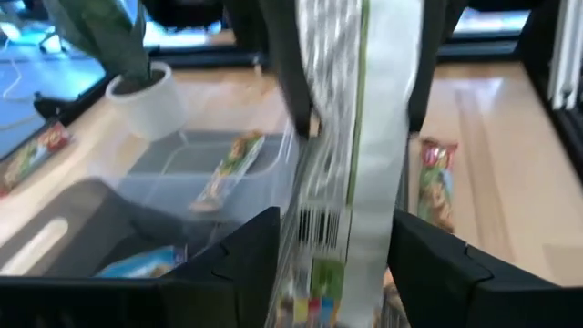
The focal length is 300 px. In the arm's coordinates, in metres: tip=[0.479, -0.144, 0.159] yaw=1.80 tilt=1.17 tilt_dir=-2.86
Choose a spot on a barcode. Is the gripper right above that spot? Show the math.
Barcode: pixel (320, 227)
Spot straight below the gripper: (321, 218)
Offset right in the picture ≈ 0.000 m
Offset up in the picture ≈ -0.014 m
Picture right, in the arm's axes = (cos(yaw), sin(yaw)) = (cos(1.80), sin(1.80)) = (-0.227, 0.974)
Picture up, in the arm's axes = (-sin(yaw), cos(yaw)) = (-0.974, -0.227)
Move = offset right · picture right + offset up · picture up = 0.000 · (-0.227, 0.974) + (-0.014) · (-0.974, -0.227) = (0.014, 0.003) m
New position = tip + move = (0.479, -0.144) + (0.014, 0.003) = (0.493, -0.141) m
Distance to move = √(0.014² + 0.003²) = 0.014 m
Lined up (within 0.02 m)? 0.014 < 0.02, so yes
